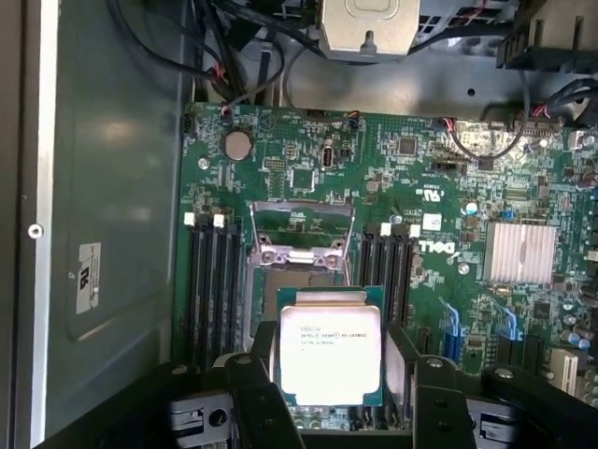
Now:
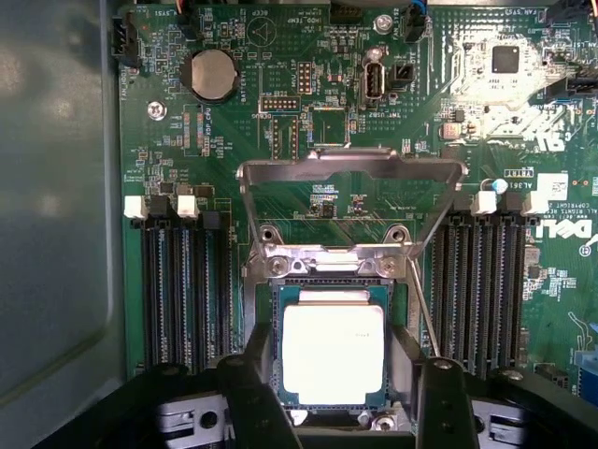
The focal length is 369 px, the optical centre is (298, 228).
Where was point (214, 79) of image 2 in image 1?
[238, 149]
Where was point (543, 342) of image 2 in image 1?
[423, 314]
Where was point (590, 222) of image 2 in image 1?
[453, 244]
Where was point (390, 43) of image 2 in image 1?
[341, 133]
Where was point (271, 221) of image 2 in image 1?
[265, 231]
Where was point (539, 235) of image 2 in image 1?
[423, 249]
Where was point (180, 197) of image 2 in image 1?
[215, 215]
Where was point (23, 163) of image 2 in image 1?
[144, 196]
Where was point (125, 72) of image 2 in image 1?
[187, 140]
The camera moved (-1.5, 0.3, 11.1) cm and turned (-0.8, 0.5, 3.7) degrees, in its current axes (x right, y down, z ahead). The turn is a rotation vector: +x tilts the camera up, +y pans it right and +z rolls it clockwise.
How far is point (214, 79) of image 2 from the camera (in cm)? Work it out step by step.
Match in image 1: (238, 149)
Lens distortion: small
Corrected for the turn = (238, 149) rotated by (0.8, -0.5, -3.7) degrees = (229, 148)
Disparity in y = 148 - 79 = 69 px
Pixels from centre = 148 - 228 = -80 px
Depth = (focal length × move down - pixels from centre × move ahead) / disparity = (369 × 0.3 - (-80) × 11.1) / 69 = (110.7 - (-888)) / 69 = 998.7 / 69 = 14.5 cm
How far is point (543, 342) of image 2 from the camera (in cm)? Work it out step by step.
Match in image 1: (423, 314)
Lens distortion: small
Corrected for the turn = (423, 314) rotated by (0.8, -0.5, -3.7) degrees = (424, 300)
Disparity in x = 424 - 543 = -119 px
Pixels from centre = 424 - 298 = 126 px
Depth = (focal length × move right - pixels from centre × move ahead) / disparity = (369 × (-1.5) - 126 × 11.1) / (-119) = (-553.5 - 1398.6) / (-119) = -1952.1 / (-119) = 16.4 cm
